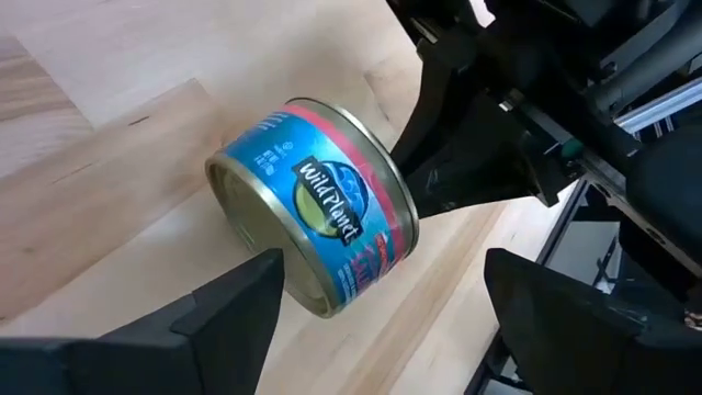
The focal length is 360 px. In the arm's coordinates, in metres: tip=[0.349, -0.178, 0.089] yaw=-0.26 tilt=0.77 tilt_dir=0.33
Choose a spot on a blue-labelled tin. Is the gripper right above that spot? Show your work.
Blue-labelled tin: at (313, 224)
Going straight down, the gripper lands at: (359, 259)
Offset right in the picture ≈ -0.018 m
Offset up in the picture ≈ 0.012 m
Picture right, in the arm's axes = (cos(yaw), sin(yaw)) = (cos(-0.26), sin(-0.26)) = (0.966, -0.257)
Picture up, in the arm's axes = (-sin(yaw), cos(yaw)) = (0.257, 0.966)
Move = offset right × picture right + offset up × picture up = -0.018 × (0.966, -0.257) + 0.012 × (0.257, 0.966) = (-0.014, 0.016) m
Target = tip + move = (0.349, -0.178) + (-0.014, 0.016) = (0.335, -0.162) m
Distance to move = √((-0.014)² + 0.016²) = 0.021 m
Lined up (within 0.02 m)? 0.021 ≥ 0.02, so no
